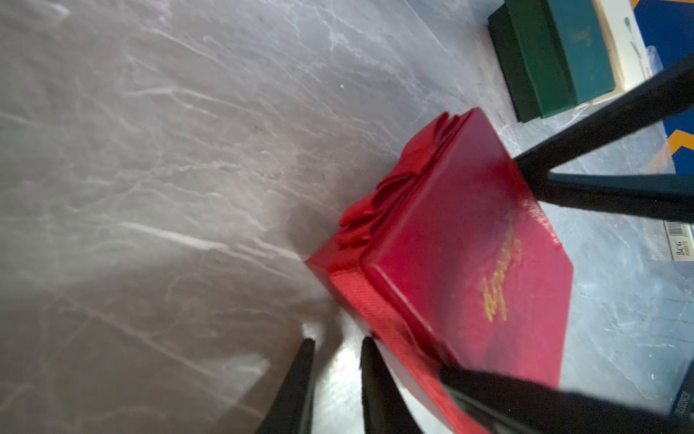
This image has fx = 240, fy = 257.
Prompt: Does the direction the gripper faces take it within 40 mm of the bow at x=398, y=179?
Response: No

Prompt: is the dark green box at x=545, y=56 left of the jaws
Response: No

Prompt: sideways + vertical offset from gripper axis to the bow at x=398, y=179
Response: In the gripper's own frame, pointing the fingers straight at the bow at x=398, y=179 calls for a shift of 0.7 in to the right and 2.5 in up.

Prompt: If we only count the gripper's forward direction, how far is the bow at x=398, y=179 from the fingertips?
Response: Something like 0.3 in.

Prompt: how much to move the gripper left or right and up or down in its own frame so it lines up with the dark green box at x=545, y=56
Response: The gripper should go 5.5 in to the right and 4.0 in up.

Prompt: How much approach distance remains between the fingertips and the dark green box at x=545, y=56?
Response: Roughly 5.1 in ahead of the tips.

